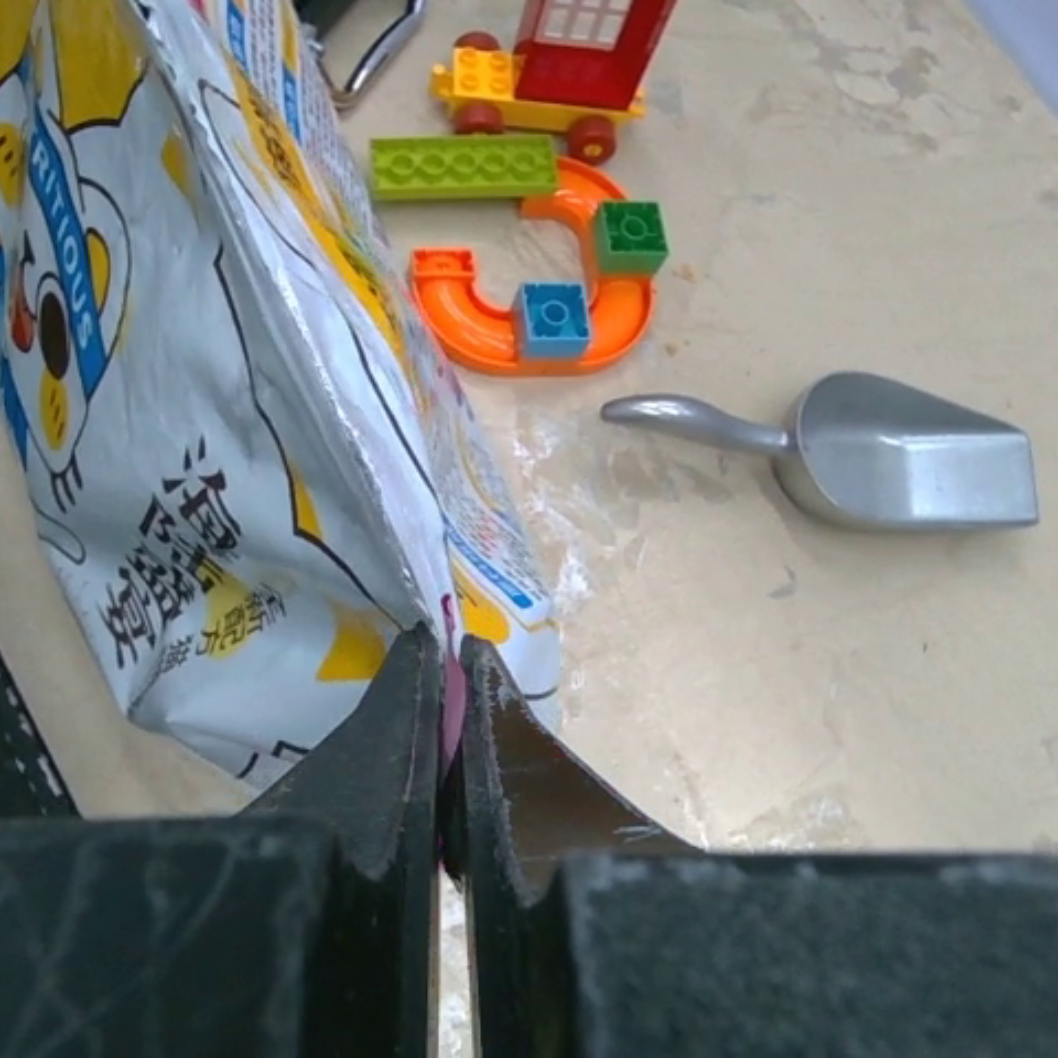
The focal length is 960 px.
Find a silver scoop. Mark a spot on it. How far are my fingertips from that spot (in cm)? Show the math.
Where the fingertips would meet: pixel (450, 712), depth ≈ 14.8 cm
Silver scoop: pixel (895, 461), depth ≈ 48.7 cm
Forward = object depth − fingertip depth = 48.7 − 14.8 = 33.9 cm
Right of the fingertips ≈ 22.3 cm
Down from the fingertips ≈ -6.7 cm
Straight-line distance = √(forward² + right² + down²) = √(33.9² + 22.3² + (-6.7)²) = 41.1 cm
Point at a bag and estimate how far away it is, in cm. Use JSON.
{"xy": [278, 519], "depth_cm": 17.6}
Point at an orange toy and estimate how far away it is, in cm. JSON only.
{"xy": [474, 329], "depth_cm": 47.9}
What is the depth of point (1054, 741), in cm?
47.8
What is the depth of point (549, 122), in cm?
52.4
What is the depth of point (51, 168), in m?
0.214
